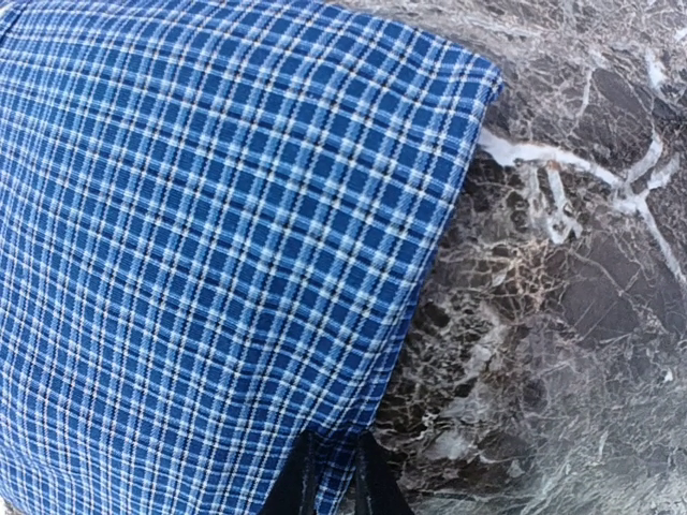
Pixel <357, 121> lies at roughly 8.5 centimeters from the camera.
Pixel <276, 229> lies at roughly 8.9 centimeters from the camera.
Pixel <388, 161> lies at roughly 8.5 centimeters from the camera.
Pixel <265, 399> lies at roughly 9.4 centimeters from the camera.
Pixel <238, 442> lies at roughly 9.5 centimeters from the camera.
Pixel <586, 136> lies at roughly 8.4 centimeters from the camera.
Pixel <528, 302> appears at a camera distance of 8.8 centimeters.
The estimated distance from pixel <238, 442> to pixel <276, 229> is 6.3 centimeters.
